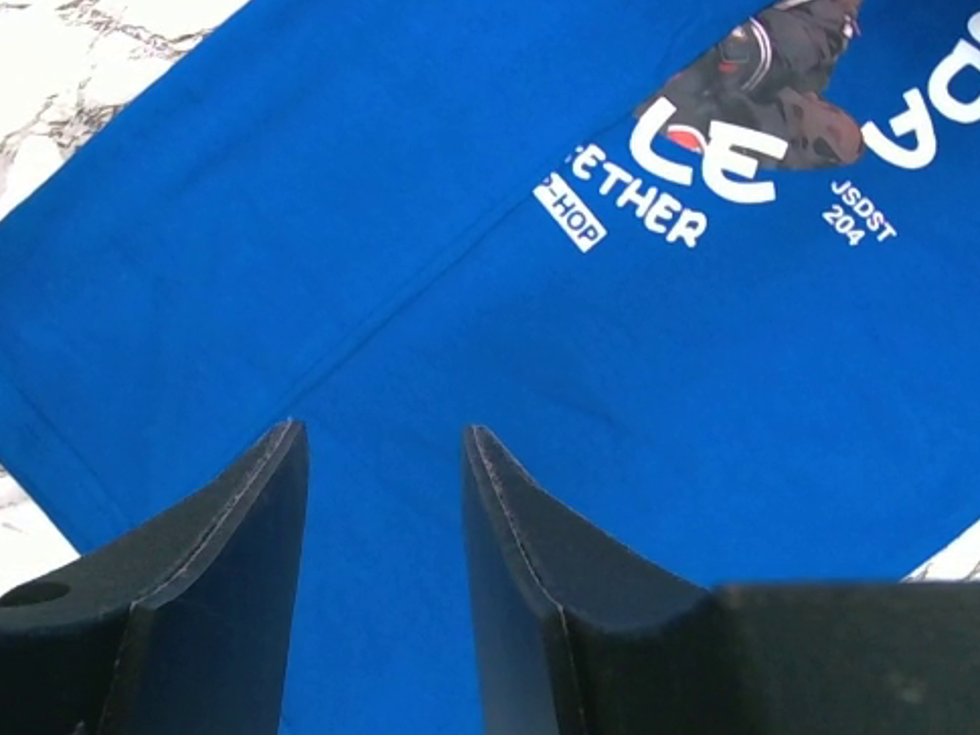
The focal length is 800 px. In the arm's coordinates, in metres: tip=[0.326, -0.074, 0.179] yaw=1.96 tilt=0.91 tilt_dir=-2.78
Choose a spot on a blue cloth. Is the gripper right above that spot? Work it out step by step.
Blue cloth: pixel (327, 227)
Going straight down, the gripper lands at: (385, 406)
Gap right in the image: about -0.023 m
Gap up in the image: about 0.069 m
Image right, in the arm's axes = (cos(yaw), sin(yaw)) = (cos(1.96), sin(1.96)) = (-0.379, 0.925)
Image up, in the arm's axes = (-sin(yaw), cos(yaw)) = (-0.925, -0.379)
Move = gap right * image right + gap up * image up = -0.023 * (-0.379, 0.925) + 0.069 * (-0.925, -0.379) = (-0.055, -0.047) m
Goal = tip + move = (0.326, -0.074) + (-0.055, -0.047) = (0.271, -0.121) m
Length of the move = sqrt((-0.055)^2 + (-0.047)^2) = 0.072 m
Lined up (within 0.02 m)? 0.072 >= 0.02, so no
